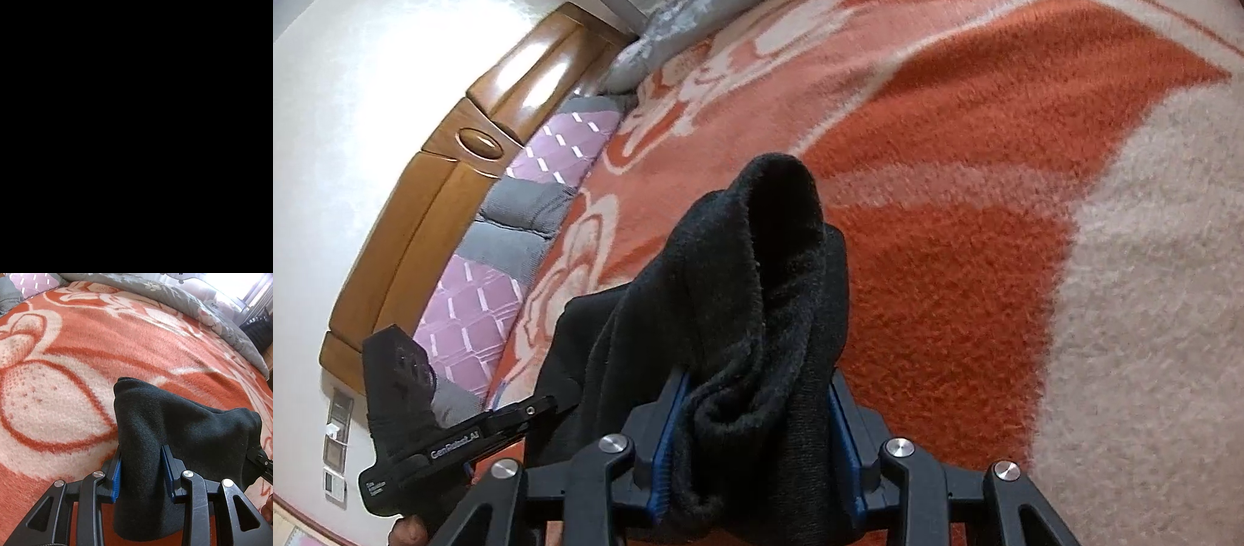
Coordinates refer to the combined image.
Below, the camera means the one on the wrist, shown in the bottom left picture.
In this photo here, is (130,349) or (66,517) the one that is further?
(130,349)

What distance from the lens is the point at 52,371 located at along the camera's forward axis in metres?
0.20

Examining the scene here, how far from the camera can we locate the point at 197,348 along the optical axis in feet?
1.37

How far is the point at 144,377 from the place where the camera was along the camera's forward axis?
25.5cm

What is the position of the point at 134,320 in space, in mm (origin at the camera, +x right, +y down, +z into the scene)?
(-10, -297, 380)

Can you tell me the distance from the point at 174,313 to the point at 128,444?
78.8cm

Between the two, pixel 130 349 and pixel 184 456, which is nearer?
pixel 184 456

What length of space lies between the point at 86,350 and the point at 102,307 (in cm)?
29.5

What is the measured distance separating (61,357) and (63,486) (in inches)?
9.40

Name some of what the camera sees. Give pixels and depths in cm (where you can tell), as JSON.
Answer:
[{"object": "grey patterned quilt", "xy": [189, 298]}, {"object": "black bag", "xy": [259, 331]}, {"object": "black pants", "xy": [180, 424], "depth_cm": 13.0}]

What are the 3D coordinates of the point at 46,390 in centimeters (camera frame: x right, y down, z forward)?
(-14.7, -3.3, 18.2)

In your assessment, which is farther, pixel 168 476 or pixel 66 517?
pixel 168 476

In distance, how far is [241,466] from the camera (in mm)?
120

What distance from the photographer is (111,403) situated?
208 mm

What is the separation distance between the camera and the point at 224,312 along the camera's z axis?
3.254 feet

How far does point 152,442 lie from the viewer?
11.0cm

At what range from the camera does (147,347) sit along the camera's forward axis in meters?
0.31

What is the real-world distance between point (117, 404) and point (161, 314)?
0.60m
